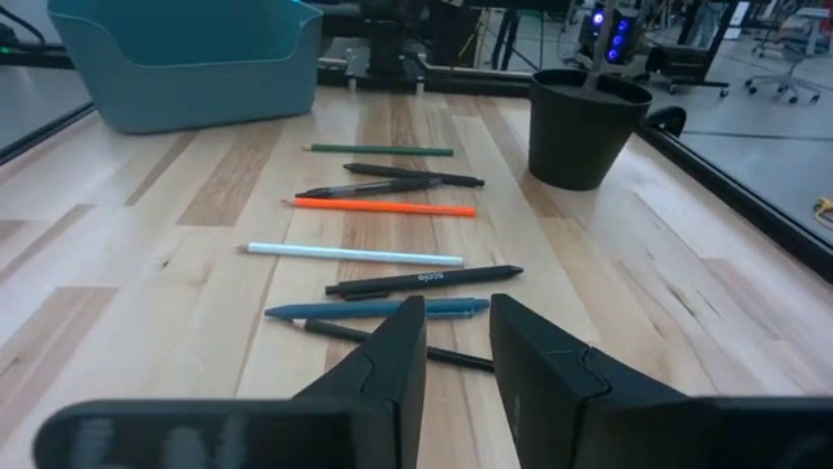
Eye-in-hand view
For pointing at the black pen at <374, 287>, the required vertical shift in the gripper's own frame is down.
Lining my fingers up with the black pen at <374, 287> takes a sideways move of 4.1 cm left.
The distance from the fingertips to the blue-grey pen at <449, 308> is 17.5 cm.
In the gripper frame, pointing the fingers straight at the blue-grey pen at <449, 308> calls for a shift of 1.0 cm right and 8.8 cm down.
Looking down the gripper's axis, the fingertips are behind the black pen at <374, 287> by 16.5 cm.
